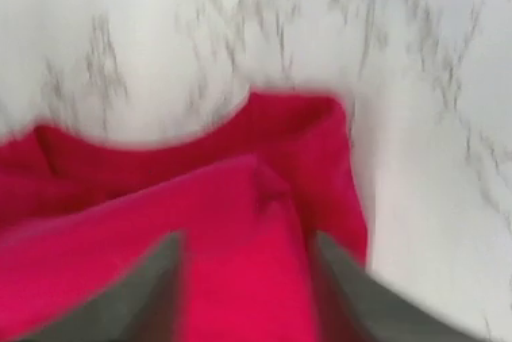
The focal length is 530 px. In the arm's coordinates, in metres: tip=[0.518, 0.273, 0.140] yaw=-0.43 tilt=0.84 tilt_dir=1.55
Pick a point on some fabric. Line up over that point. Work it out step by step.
Fabric: at (222, 193)
Spot straight below the gripper: (345, 189)
Gap right in the image ≈ -0.049 m
Gap up in the image ≈ -0.001 m
Image right, in the arm's axes = (cos(yaw), sin(yaw)) = (cos(-0.43), sin(-0.43)) = (0.909, -0.417)
Image up, in the arm's axes = (-sin(yaw), cos(yaw)) = (0.417, 0.909)
Move = gap right × image right + gap up × image up = -0.049 × (0.909, -0.417) + (-0.001) × (0.417, 0.909) = (-0.045, 0.020) m
Goal = tip + move = (0.518, 0.273) + (-0.045, 0.020) = (0.473, 0.293) m
Distance to move = √((-0.045)² + 0.020²) = 0.049 m
Lined up already (within 0.02 m)? 0.049 ≥ 0.02, so no
